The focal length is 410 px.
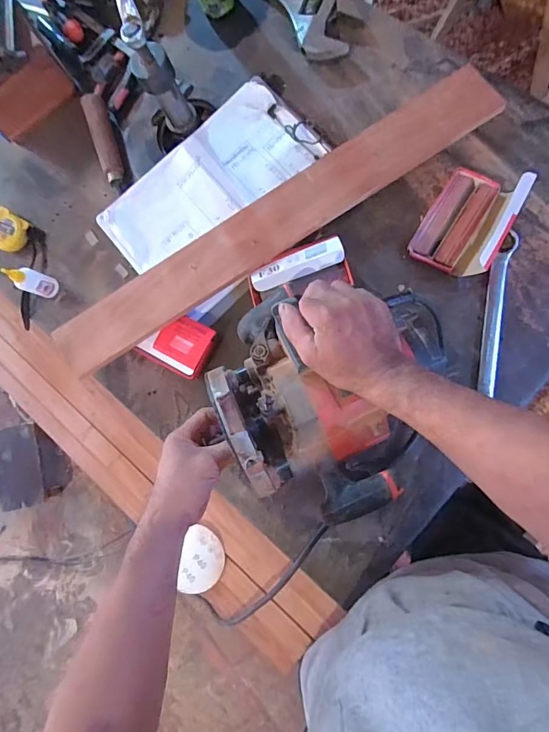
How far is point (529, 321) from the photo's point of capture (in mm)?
518

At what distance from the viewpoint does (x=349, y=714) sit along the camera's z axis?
11.69 inches

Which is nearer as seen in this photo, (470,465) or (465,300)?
(470,465)

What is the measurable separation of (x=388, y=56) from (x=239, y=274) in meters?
0.376

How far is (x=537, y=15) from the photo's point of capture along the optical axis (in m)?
1.148

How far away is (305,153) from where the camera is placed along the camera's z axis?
0.579m

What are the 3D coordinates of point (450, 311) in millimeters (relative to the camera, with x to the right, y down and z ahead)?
(233, -72, 541)

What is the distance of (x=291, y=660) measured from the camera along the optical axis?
56.6 centimetres

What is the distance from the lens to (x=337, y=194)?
0.547m

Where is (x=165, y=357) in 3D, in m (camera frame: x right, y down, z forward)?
(-0.154, -0.012, 0.574)

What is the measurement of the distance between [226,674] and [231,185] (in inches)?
57.15

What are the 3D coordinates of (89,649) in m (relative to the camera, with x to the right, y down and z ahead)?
(-0.159, 0.244, 0.352)

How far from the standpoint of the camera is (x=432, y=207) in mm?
540

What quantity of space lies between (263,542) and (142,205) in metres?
0.517

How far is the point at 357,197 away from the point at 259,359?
10.35 inches

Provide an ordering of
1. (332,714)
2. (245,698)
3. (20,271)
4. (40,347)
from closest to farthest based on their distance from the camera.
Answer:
1. (332,714)
2. (20,271)
3. (40,347)
4. (245,698)

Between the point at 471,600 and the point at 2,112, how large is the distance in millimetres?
883

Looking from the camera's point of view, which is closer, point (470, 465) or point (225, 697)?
point (470, 465)

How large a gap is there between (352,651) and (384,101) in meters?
0.650

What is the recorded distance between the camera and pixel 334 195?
21.54 inches

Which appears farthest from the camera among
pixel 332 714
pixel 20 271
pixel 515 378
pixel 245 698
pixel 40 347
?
pixel 245 698

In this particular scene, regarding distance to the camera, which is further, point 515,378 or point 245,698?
point 245,698

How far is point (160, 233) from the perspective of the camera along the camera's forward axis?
23.83 inches
